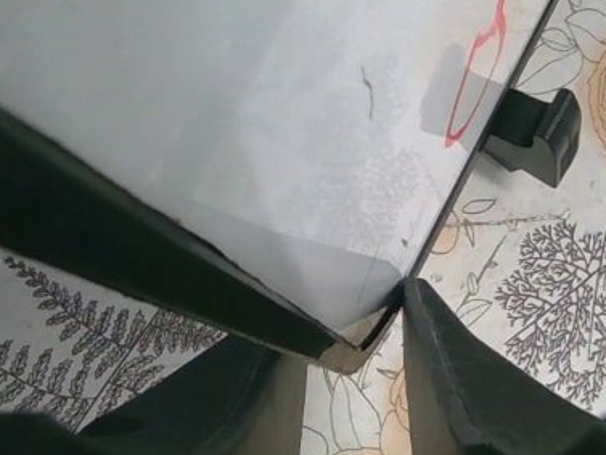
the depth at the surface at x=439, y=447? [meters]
0.081 m.
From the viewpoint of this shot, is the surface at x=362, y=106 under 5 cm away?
No.
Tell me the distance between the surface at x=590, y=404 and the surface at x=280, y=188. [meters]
0.154 m.
